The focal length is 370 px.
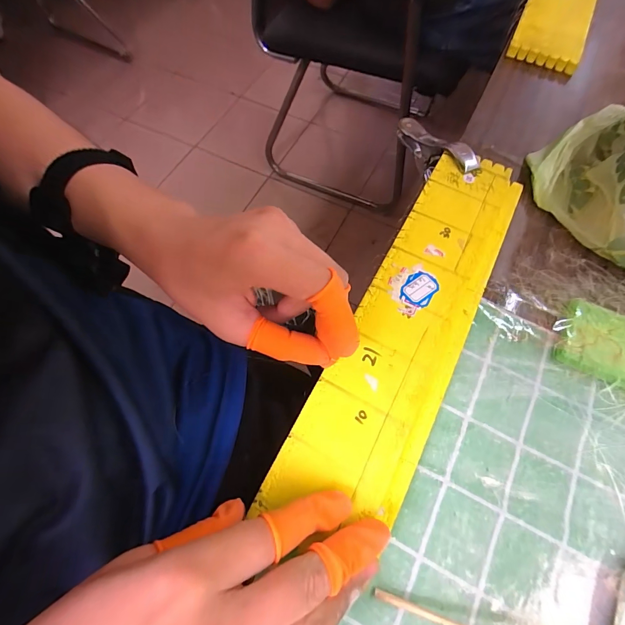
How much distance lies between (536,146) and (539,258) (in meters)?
0.140

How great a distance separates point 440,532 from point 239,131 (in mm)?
1462

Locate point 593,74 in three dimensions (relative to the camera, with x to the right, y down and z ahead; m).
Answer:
(0.327, -0.276, 0.426)

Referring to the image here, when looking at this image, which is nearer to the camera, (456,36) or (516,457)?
(516,457)

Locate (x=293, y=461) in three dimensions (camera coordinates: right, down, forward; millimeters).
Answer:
(-12, 92, 227)

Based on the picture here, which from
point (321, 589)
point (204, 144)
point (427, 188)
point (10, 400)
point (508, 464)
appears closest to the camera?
point (321, 589)

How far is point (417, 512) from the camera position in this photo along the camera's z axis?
0.777ft

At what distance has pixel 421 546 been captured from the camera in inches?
9.03

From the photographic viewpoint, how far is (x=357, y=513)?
0.214 metres

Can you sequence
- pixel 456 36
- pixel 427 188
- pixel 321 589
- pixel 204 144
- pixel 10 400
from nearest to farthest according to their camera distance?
pixel 321 589 < pixel 10 400 < pixel 427 188 < pixel 456 36 < pixel 204 144

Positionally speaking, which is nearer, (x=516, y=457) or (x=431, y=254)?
(x=516, y=457)

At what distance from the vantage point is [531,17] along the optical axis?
463mm

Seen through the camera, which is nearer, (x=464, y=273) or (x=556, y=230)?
(x=464, y=273)

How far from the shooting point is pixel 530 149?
37.8 centimetres

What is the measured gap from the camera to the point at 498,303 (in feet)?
0.988

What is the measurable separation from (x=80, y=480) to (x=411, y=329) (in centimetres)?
24.4

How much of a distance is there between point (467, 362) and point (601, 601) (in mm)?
157

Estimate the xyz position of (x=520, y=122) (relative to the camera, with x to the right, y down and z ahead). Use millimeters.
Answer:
(223, -203, 392)

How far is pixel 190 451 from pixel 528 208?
1.224ft

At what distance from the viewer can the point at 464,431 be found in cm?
25.9

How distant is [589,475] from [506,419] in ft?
0.201

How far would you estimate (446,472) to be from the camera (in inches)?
9.71

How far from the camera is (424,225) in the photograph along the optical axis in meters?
0.305
